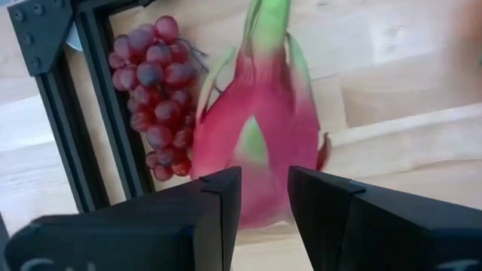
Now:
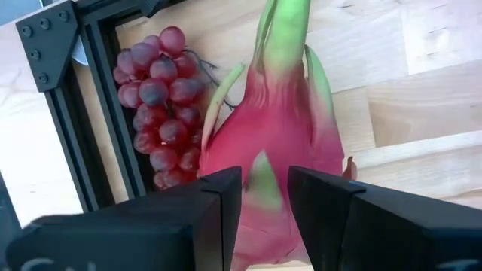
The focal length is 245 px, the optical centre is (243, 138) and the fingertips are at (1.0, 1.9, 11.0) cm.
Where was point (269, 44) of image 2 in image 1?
[256, 30]
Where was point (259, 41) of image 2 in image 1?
[247, 28]
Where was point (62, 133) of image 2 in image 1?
[54, 117]
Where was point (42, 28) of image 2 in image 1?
[36, 13]
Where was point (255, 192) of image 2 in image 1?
[242, 152]
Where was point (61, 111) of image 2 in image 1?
[52, 95]
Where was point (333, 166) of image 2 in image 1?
[310, 138]
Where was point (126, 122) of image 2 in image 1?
[120, 106]
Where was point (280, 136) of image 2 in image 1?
[266, 109]
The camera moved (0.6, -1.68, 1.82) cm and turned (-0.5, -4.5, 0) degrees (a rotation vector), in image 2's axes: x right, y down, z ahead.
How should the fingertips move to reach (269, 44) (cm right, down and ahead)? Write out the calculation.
Same point in image 1: (256, 30)
Lens distortion: small
Corrected for the turn = (256, 30) rotated by (0.5, 4.5, 0) degrees = (276, 27)
Disparity in y = 27 - 44 = -17 px
Pixels from centre = 27 - 138 = -111 px
Depth = (focal length * move down - pixels from centre * move ahead) / disparity = (245 * (-1.68) - (-111) * 1.82) / (-17) = (-411.6 - (-202.02)) / (-17) = -209.58 / (-17) = 12.3 cm
Right of the camera = (x - centre x) * depth / focal length = (269 - 243) * 12.3 / 245 = 1.3 cm
Down from the camera = (y - centre y) * depth / focal length = (44 - 138) * 12.3 / 245 = -4.7 cm
From the fingertips = (right, down, depth) - fingertips = (1.3, -4.7, 12.3) - (1.0, 1.9, 11.0) = (0.3, -6.6, 1.3) cm
Between the fingers? no
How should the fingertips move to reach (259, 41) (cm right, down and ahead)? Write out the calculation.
Same point in image 1: (247, 28)
Lens distortion: small
Corrected for the turn = (247, 28) rotated by (0.5, 4.5, 0) degrees = (266, 25)
Disparity in y = 25 - 41 = -16 px
Pixels from centre = 25 - 138 = -113 px
Depth = (focal length * move down - pixels from centre * move ahead) / disparity = (245 * (-1.68) - (-113) * 1.82) / (-16) = (-411.6 - (-205.66)) / (-16) = -205.94 / (-16) = 12.9 cm
Right of the camera = (x - centre x) * depth / focal length = (259 - 243) * 12.9 / 245 = 0.8 cm
Down from the camera = (y - centre y) * depth / focal length = (41 - 138) * 12.9 / 245 = -5.1 cm
From the fingertips = (right, down, depth) - fingertips = (0.8, -5.1, 12.9) - (1.0, 1.9, 11.0) = (-0.2, -7.0, 1.9) cm
Between the fingers? no
